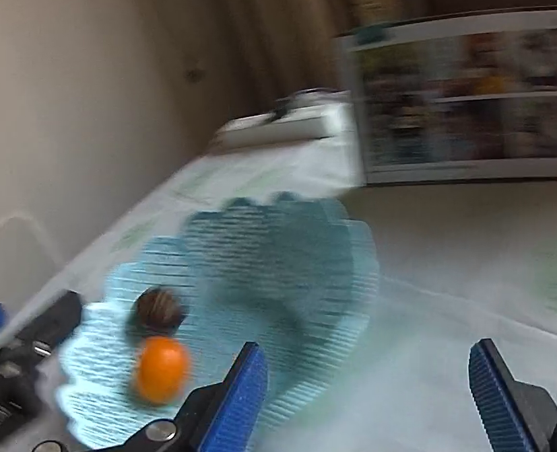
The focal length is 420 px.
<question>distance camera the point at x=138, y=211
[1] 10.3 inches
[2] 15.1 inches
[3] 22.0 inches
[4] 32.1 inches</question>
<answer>[3] 22.0 inches</answer>
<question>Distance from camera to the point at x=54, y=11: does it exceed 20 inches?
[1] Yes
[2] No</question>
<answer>[1] Yes</answer>
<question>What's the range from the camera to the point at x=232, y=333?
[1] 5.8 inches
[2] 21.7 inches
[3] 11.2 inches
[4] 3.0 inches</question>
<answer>[3] 11.2 inches</answer>
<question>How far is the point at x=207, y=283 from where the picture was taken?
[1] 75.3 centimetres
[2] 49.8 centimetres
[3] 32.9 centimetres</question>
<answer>[3] 32.9 centimetres</answer>
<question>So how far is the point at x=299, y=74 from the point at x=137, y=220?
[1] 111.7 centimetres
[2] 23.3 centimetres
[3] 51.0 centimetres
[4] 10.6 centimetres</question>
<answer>[3] 51.0 centimetres</answer>
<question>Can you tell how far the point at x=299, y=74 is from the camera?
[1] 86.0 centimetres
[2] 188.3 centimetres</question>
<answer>[1] 86.0 centimetres</answer>
